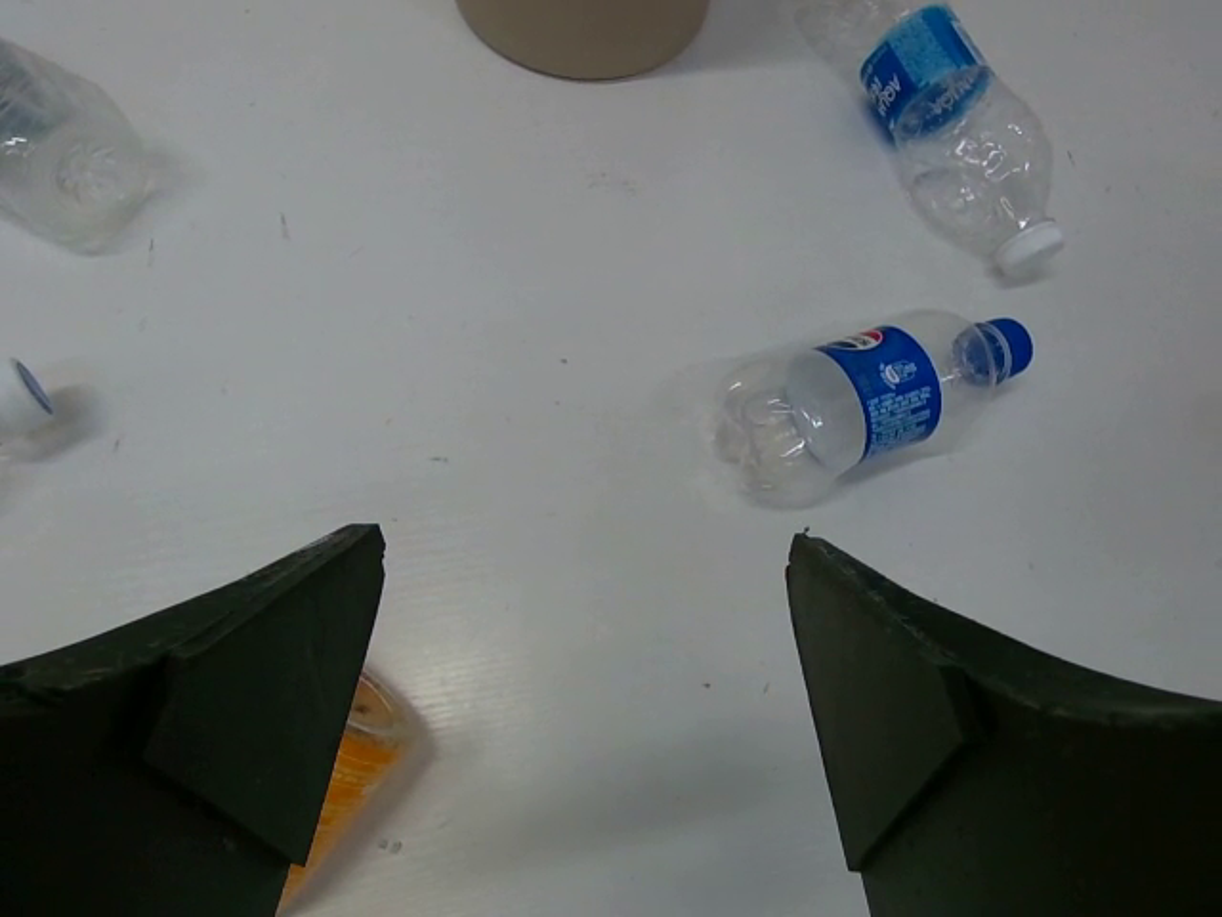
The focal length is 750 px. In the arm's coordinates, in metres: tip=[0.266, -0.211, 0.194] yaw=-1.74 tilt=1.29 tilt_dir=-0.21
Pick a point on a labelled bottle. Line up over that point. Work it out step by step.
Labelled bottle: at (73, 163)
Going straight down, the gripper lands at: (540, 672)
Offset right in the picture: about -0.243 m
Offset up in the picture: about 0.239 m
Picture right, in the arm's axes = (cos(yaw), sin(yaw)) = (cos(-1.74), sin(-1.74)) = (-0.168, -0.986)
Picture up, in the arm's axes = (-sin(yaw), cos(yaw)) = (0.986, -0.168)
Move = offset right * picture right + offset up * picture up = -0.243 * (-0.168, -0.986) + 0.239 * (0.986, -0.168) = (0.276, 0.199) m
New position = tip + move = (0.266, -0.211) + (0.276, 0.199) = (0.542, -0.012) m
Distance to move = sqrt(0.276^2 + 0.199^2) = 0.340 m
Lined up before the move (within 0.02 m)? 0.340 >= 0.02, so no
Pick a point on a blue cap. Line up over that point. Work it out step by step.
Blue cap: at (1007, 339)
Going straight down, the gripper lands at: (540, 672)
Offset right in the picture: about 0.215 m
Offset up in the picture: about 0.154 m
Picture right, in the arm's axes = (cos(yaw), sin(yaw)) = (cos(-1.74), sin(-1.74)) = (-0.168, -0.986)
Picture up, in the arm's axes = (-sin(yaw), cos(yaw)) = (0.986, -0.168)
Move = offset right * picture right + offset up * picture up = 0.215 * (-0.168, -0.986) + 0.154 * (0.986, -0.168) = (0.116, -0.238) m
New position = tip + move = (0.266, -0.211) + (0.116, -0.238) = (0.382, -0.449) m
Distance to move = sqrt(0.116^2 + (-0.238)^2) = 0.265 m
Lined up before the move (within 0.02 m)? 0.265 >= 0.02, so no
